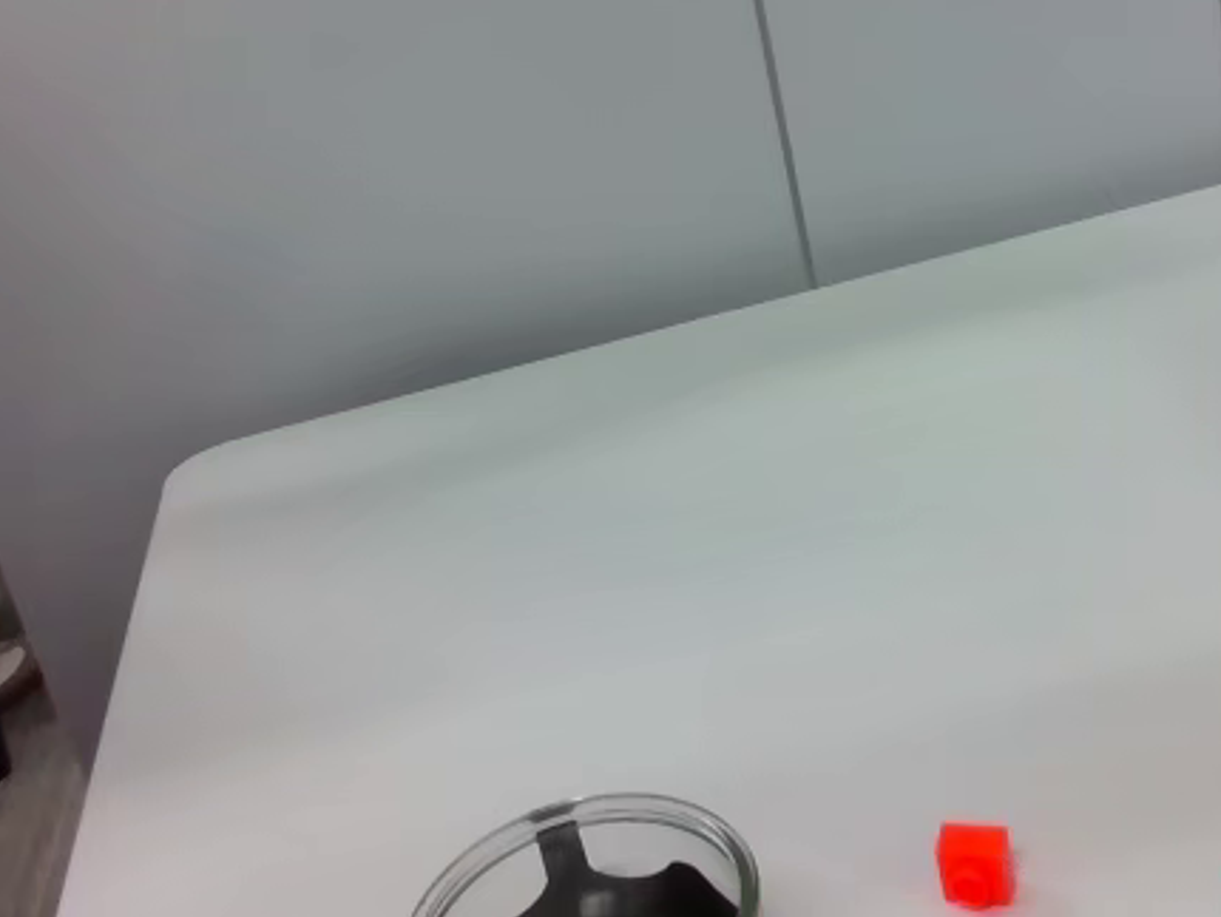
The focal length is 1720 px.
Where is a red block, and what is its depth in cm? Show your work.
Pixel: (972, 853)
Opposite edges: (938, 865), (1012, 865)
Span in pixels = 1012 - 938 = 74 px
Real span ≈ 1.7 cm
Depth = focal length × real span / span in pixels = 1720 × 1.7 / 74 = 39.5 cm
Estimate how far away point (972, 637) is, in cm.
50.8
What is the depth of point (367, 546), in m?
0.646
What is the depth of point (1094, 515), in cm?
55.7
